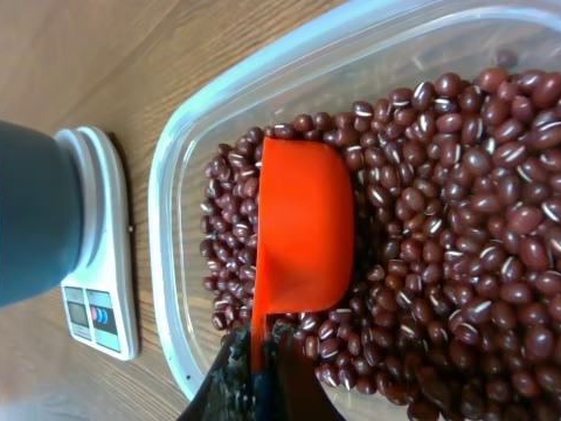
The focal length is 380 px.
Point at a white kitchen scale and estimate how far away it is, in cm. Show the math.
Pixel: (96, 287)
Edge pixels: (87, 127), (101, 351)
Size in pixels = sqrt((101 - 87)^2 + (351 - 127)^2) = 224 px
Physical size: about 21.5 cm
Distance from the camera = focal length * physical size / size in pixels = 380 * 21.5 / 224 = 36.5 cm
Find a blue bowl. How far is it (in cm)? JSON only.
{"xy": [26, 200], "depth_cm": 27.7}
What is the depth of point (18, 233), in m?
0.274
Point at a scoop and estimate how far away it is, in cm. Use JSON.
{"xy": [306, 234], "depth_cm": 11.2}
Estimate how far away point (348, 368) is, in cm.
12.2
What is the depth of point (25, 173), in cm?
28.1
